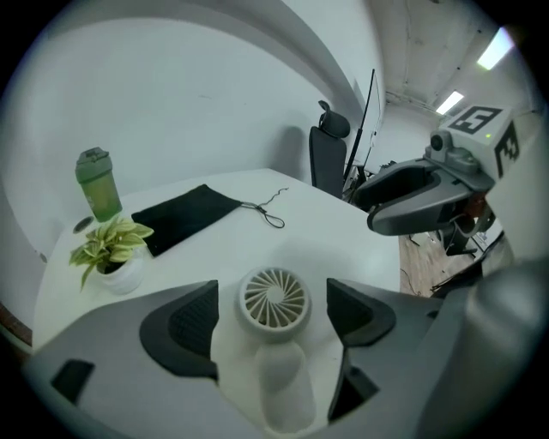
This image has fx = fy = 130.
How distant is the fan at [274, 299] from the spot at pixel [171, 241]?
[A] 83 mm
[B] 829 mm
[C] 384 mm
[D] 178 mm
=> D
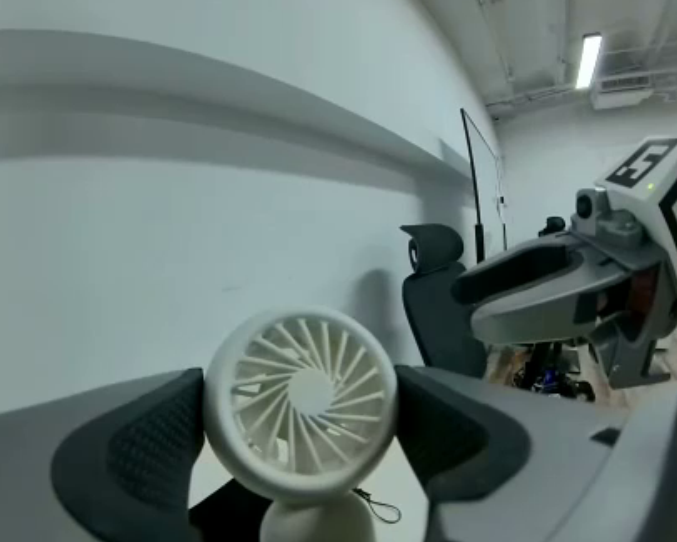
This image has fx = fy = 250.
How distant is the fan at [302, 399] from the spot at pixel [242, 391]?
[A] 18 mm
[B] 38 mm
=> A
